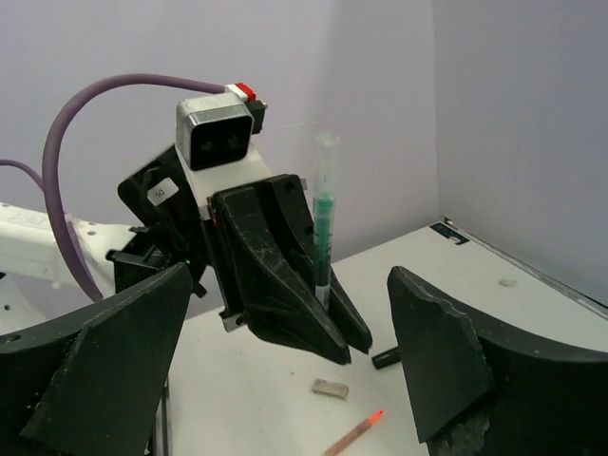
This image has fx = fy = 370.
Input: How far ahead of the fingertips is the light blue pen, measured along the gripper's pointing direction, in cm?
Output: 3.0 cm
Input: How much lateral travel brings the tool tip in line with the light blue pen, in cm?
Output: 1.7 cm to the right
